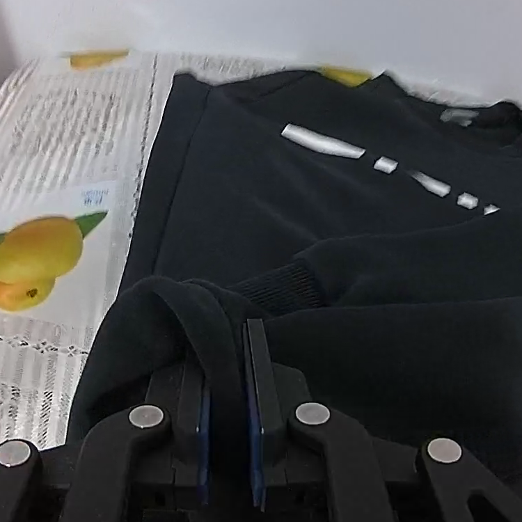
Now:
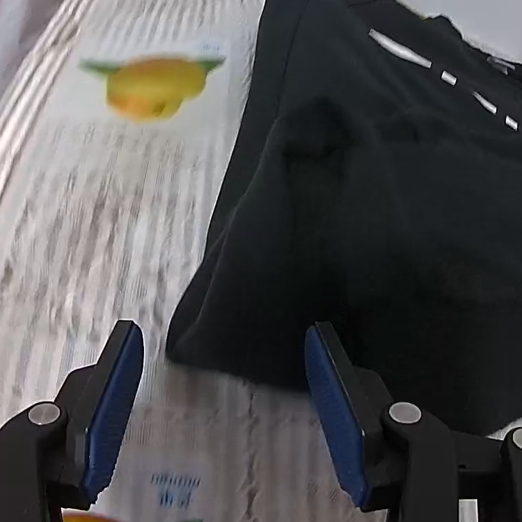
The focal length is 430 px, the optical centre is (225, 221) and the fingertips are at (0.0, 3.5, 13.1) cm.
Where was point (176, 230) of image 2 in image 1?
[51, 426]
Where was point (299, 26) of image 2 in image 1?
[188, 153]
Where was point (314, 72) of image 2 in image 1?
[198, 216]
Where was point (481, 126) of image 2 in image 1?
[422, 222]
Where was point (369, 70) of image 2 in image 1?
[270, 193]
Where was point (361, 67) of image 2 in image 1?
[258, 192]
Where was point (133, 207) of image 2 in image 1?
[11, 406]
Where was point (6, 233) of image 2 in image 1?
out of view
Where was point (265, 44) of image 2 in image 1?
[151, 185]
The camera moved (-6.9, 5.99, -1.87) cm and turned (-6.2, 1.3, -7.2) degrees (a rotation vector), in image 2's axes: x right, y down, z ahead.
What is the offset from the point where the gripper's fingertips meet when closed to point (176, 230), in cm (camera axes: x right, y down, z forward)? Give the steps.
Same point in image 1: (51, 426)
Lens distortion: too large to triangulate
Depth by eye ≈ 18.6 cm
Right of the camera = (x − centre x) × depth / focal length = (176 − 225) × 18.6 / 430 = -2.1 cm
Down from the camera = (y − centre y) × depth / focal length = (230 − 221) × 18.6 / 430 = 0.4 cm
From the fingertips = (right, down, depth) − fingertips = (-2.1, 0.4, 18.6) − (0.0, 3.5, 13.1) = (-2.1, -3.1, 5.5) cm
Is that point where the fingertips would close? no
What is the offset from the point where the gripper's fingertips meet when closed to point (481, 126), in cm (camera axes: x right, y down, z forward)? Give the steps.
Same point in image 1: (422, 222)
Lens distortion: too large to triangulate
Depth by eye ≈ 26.9 cm
Right of the camera ≈ 18.7 cm
Down from the camera ≈ -7.0 cm
From the fingertips = (right, down, depth) − fingertips = (18.7, -7.0, 26.9) − (0.0, 3.5, 13.1) = (18.7, -10.5, 13.8) cm
Is that point where the fingertips would close? no
